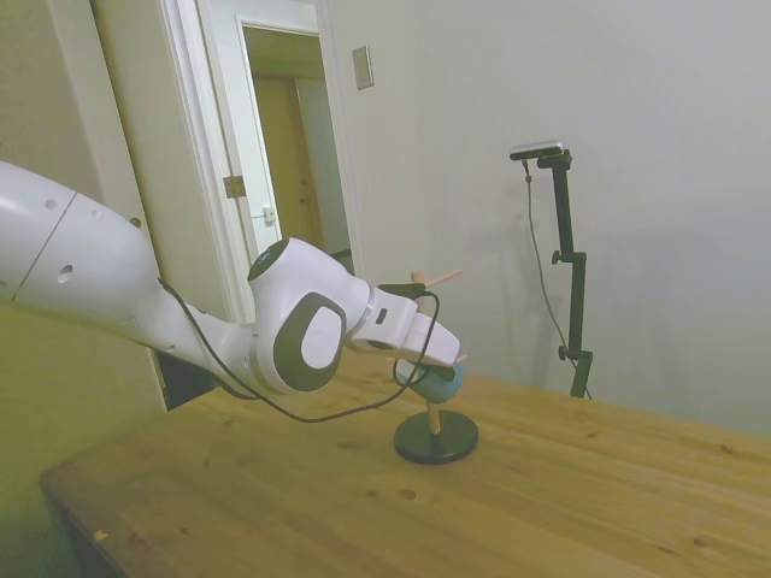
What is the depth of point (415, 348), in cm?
57.1
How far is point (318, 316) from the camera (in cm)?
52.0
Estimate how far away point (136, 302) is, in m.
0.434
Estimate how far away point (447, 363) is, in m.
0.590
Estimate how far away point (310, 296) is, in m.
0.530
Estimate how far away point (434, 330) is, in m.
0.583
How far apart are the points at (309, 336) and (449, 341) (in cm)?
18.5
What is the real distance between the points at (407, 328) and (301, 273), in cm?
14.2
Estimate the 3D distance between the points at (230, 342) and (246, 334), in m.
0.027
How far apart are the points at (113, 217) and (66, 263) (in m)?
0.059
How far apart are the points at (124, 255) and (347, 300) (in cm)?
24.9
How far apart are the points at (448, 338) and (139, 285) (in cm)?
35.1
